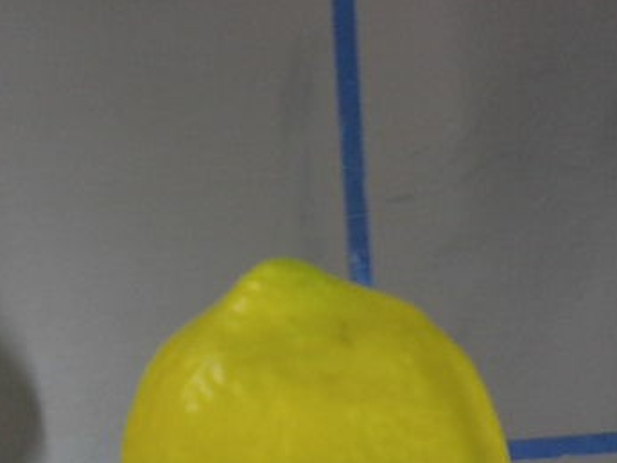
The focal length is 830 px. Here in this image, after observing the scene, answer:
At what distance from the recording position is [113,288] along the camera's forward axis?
36.0cm

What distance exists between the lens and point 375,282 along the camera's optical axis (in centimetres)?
36.9

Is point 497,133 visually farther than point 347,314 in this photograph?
Yes

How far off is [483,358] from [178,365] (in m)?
0.265

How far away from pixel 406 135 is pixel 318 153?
0.038m

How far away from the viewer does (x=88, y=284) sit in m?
0.359

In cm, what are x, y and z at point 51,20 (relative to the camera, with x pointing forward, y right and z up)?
(34.7, -10.7, 8.7)

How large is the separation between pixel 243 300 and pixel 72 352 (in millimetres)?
247

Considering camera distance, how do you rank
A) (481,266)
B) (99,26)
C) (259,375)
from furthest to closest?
(481,266) > (99,26) > (259,375)

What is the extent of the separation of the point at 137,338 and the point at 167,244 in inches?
1.74

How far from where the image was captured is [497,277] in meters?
0.373

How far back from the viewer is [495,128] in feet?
1.200

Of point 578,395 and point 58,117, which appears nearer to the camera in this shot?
point 58,117

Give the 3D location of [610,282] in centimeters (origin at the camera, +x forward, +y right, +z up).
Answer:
(37.8, 13.3, -2.3)

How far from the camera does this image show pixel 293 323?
13.1 centimetres

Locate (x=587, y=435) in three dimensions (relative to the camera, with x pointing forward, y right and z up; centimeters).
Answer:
(38.4, 12.7, -9.3)

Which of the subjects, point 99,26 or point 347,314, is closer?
point 347,314

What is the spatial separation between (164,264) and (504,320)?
15.3 cm

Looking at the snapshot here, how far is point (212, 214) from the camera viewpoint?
1.180 feet

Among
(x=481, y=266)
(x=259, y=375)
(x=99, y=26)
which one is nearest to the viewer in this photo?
(x=259, y=375)

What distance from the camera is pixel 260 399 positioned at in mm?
123

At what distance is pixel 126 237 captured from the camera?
14.09 inches

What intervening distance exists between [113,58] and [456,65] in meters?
0.143
